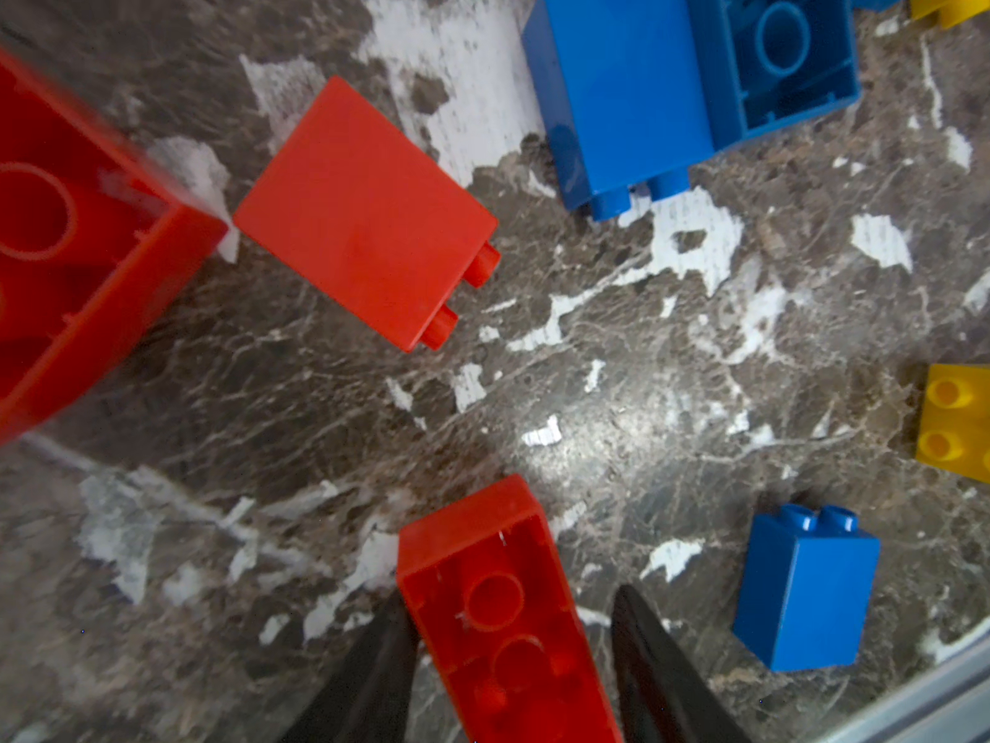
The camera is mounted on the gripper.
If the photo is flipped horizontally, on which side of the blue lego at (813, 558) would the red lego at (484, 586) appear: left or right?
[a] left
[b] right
b
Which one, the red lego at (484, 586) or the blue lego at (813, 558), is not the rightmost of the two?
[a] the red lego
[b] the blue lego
a
